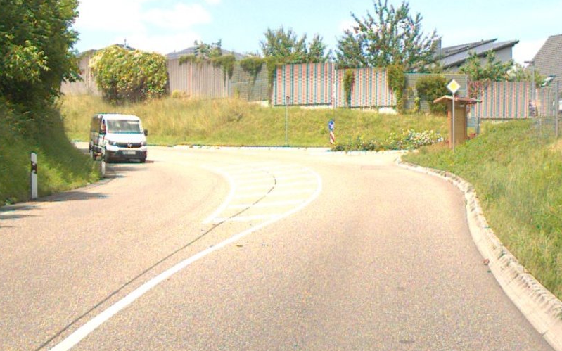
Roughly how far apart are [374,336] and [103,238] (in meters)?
8.32

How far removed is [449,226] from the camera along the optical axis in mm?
19432

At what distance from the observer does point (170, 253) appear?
14.5 metres

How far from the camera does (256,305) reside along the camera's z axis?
10312mm

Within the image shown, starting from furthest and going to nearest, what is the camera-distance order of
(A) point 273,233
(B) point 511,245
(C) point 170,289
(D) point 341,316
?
(A) point 273,233
(B) point 511,245
(C) point 170,289
(D) point 341,316

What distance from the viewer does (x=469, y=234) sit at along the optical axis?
17905 mm

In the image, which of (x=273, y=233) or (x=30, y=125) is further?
(x=30, y=125)

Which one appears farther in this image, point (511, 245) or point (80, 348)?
point (511, 245)

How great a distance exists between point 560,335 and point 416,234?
9247mm

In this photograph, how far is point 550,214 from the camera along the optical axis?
16.3 metres

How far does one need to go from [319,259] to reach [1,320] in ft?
18.1

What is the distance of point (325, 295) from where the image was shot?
1095 cm

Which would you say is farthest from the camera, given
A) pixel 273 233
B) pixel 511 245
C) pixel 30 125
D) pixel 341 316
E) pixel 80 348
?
pixel 30 125

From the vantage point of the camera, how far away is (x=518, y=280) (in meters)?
11.8

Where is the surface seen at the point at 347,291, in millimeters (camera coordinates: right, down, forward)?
(657, 1098, 11337)

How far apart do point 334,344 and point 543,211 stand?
27.8 feet

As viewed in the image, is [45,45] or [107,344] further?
[45,45]

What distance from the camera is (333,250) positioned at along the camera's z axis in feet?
50.2

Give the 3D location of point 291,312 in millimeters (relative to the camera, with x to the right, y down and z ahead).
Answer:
(94, 1121, 9812)

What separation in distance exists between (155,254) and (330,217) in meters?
7.17

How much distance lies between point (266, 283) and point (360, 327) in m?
2.74

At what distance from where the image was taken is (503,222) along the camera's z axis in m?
16.9

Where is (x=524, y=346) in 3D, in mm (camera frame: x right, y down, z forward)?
(1795, 1202, 8351)
